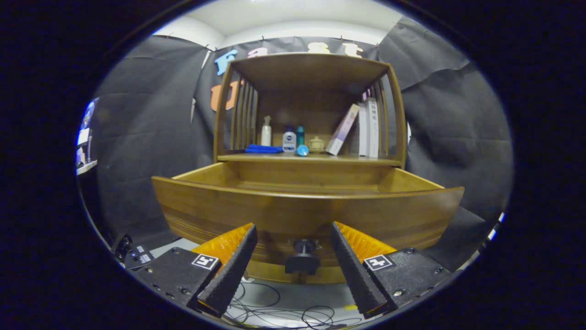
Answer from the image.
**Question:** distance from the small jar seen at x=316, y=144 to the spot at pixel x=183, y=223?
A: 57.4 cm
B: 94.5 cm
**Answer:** A

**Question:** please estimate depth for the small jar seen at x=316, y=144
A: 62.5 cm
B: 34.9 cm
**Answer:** A

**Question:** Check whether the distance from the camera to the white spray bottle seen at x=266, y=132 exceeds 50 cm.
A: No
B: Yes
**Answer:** B

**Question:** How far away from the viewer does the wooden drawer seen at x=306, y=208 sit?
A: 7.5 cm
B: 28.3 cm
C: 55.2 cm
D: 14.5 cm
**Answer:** D

